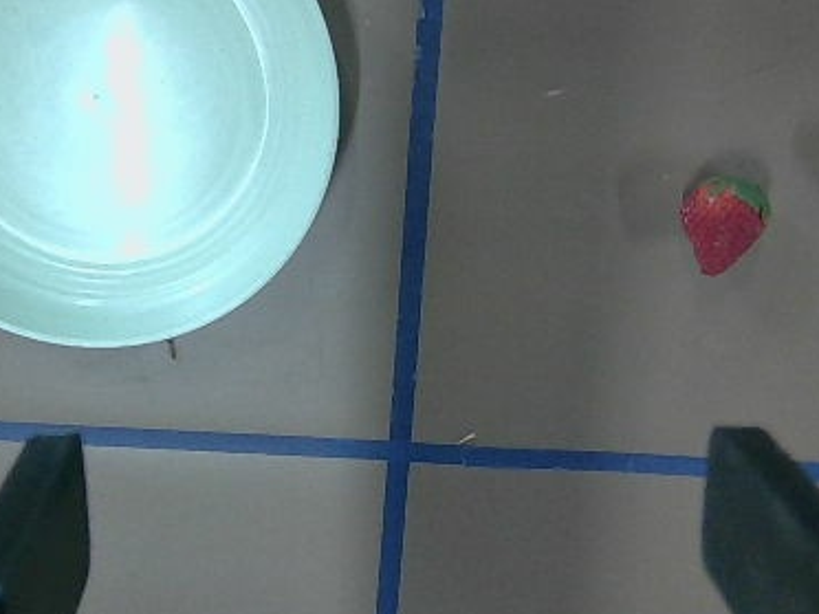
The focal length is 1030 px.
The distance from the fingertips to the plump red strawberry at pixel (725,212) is 27.8 centimeters.
